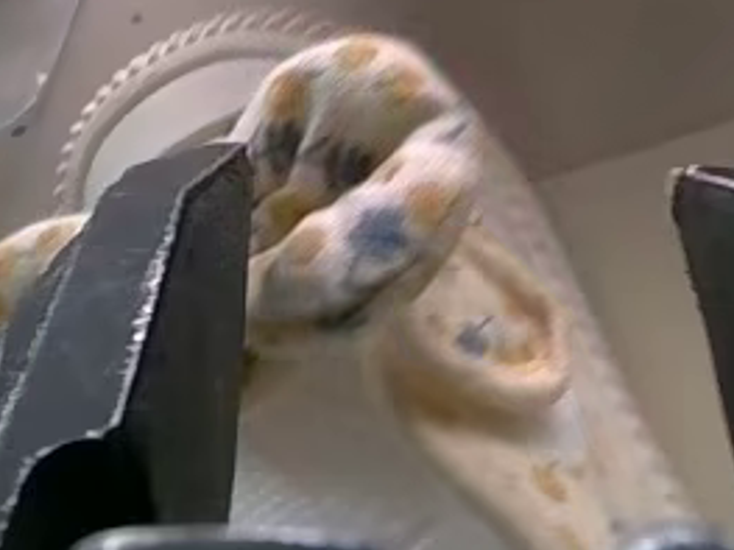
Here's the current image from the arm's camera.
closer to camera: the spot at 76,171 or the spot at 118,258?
the spot at 118,258
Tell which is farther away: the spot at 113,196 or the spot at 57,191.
the spot at 57,191
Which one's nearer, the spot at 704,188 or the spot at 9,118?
the spot at 704,188
